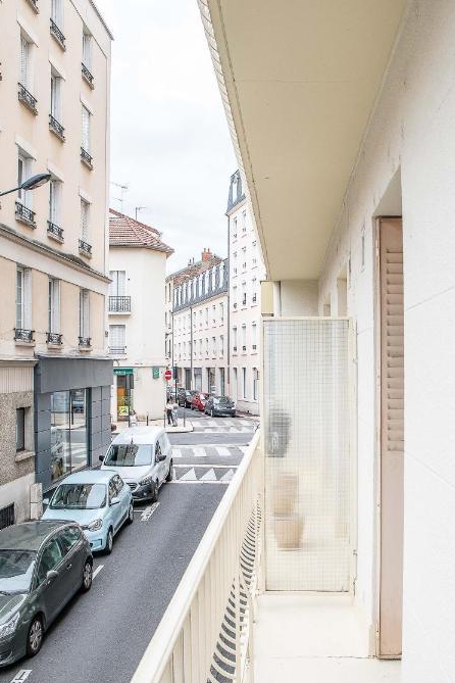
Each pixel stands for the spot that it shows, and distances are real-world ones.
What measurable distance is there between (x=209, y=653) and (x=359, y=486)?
8.96 feet

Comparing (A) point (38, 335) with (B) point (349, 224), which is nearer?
(B) point (349, 224)

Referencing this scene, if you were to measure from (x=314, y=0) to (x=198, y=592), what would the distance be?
2.44 meters

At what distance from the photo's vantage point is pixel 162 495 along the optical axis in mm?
15308

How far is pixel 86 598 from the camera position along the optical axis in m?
8.56

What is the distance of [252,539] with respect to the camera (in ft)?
14.5

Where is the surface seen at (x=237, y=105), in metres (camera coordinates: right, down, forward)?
(0.06, -1.39, 3.54)

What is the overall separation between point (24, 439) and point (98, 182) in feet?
30.7

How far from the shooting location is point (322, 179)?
5.05 metres

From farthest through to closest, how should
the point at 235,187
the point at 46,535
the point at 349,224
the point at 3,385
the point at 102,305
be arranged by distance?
the point at 235,187 → the point at 102,305 → the point at 3,385 → the point at 46,535 → the point at 349,224

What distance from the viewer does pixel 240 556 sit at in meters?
3.37

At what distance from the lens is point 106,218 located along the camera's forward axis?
796 inches

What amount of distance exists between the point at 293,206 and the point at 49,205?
11609 millimetres

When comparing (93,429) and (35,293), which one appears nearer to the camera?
(35,293)

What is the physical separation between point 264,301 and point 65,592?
7843mm

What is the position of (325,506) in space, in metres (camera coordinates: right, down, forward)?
(0.88, 1.48, 5.08)

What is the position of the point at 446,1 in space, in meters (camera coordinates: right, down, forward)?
(0.79, -1.22, 2.13)

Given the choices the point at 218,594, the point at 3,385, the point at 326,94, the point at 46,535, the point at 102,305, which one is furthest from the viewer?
the point at 102,305

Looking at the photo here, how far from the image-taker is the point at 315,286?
1176 cm

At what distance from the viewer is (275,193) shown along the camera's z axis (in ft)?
17.9

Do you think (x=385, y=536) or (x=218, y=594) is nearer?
(x=218, y=594)

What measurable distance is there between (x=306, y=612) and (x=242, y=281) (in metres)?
36.1

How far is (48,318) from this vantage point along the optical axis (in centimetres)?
1572
